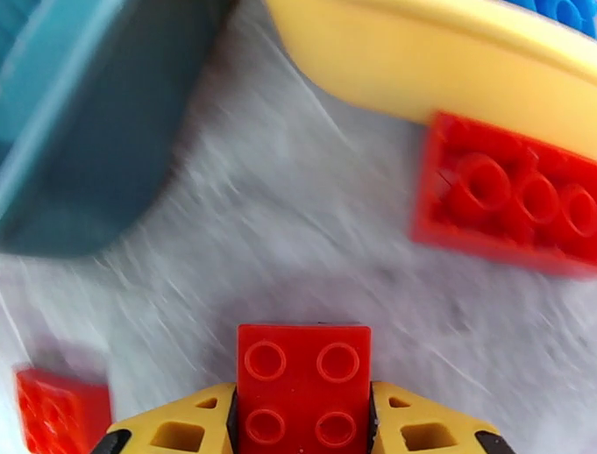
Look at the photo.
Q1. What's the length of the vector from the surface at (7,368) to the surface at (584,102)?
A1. 0.22 m or so.

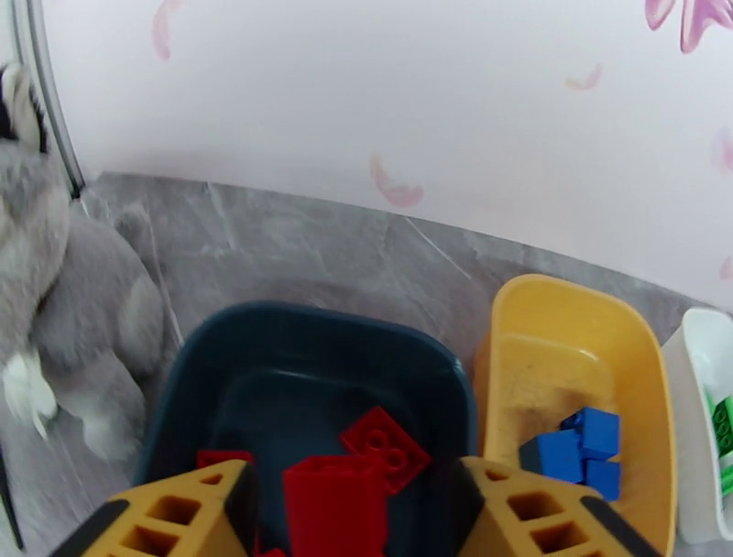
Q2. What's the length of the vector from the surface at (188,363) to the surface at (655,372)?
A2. 0.33 m or so.

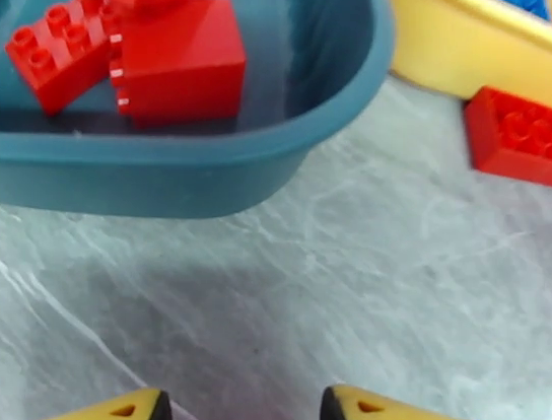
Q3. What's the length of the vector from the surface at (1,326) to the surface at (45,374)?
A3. 0.02 m or so.

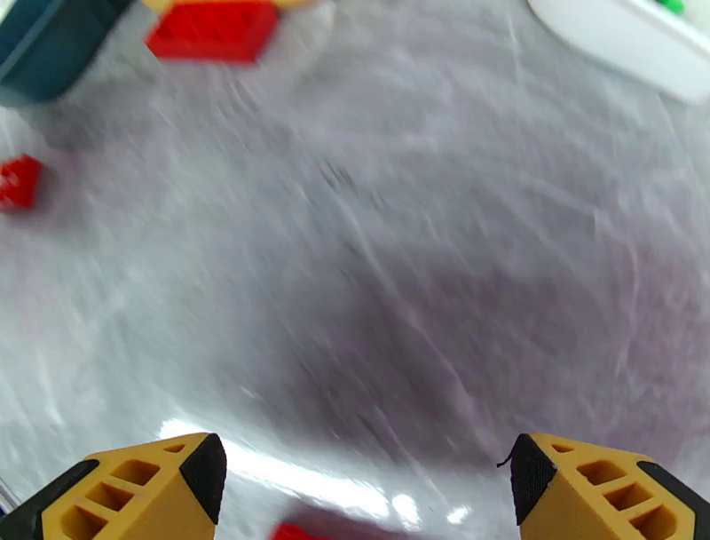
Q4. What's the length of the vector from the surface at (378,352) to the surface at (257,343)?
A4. 0.05 m or so.

